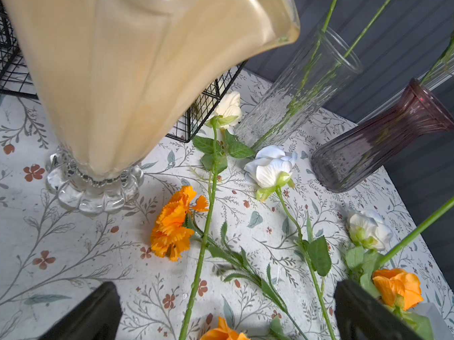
Operator: Would it be incorrect to say the purple vase sits farther from the lens than the orange marigold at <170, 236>?
A. no B. yes
Robot: A.
Operator: To bring the orange marigold toward the purple vase, should the gripper drag it leftward in the image?
A. yes B. no
Robot: B.
Operator: If the orange rose at <396, 282> must leave the photo by the nearest side, which way does it travel, right or left?
A. left B. right
Robot: B.
Operator: To touch the orange rose at <396, 282>, would the camera have to travel farther than the orange marigold is from it?
A. yes B. no
Robot: A.
Operator: Sliding the camera sideways to get the orange rose at <396, 282> out of the shot quickest, which way should it move, left or right?
A. left B. right
Robot: A.
Operator: Mirror the photo across its vertical centre line. From the purple vase, which way is the orange marigold now, right or left?
A. right B. left
Robot: A.
